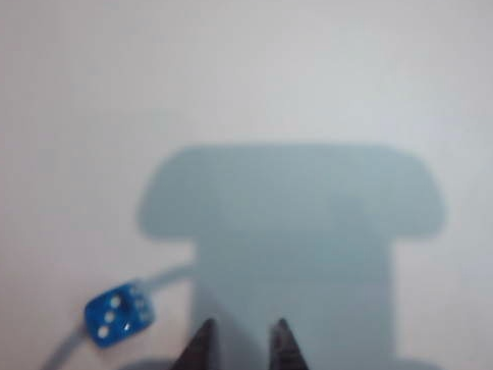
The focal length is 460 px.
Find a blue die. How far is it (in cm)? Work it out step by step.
Pixel: (120, 313)
Endpoints: (107, 291), (128, 335)
Apparent span = √((128 - 107)² + (335 - 291)²) = 49 px
True span ≈ 1.2 cm
Distance from the camera = focal length × true span / apparent span = 460 × 1.2 / 49 = 11.3 cm
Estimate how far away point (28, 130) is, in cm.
13.9
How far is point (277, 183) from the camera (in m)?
0.13
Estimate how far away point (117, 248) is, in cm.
12.9
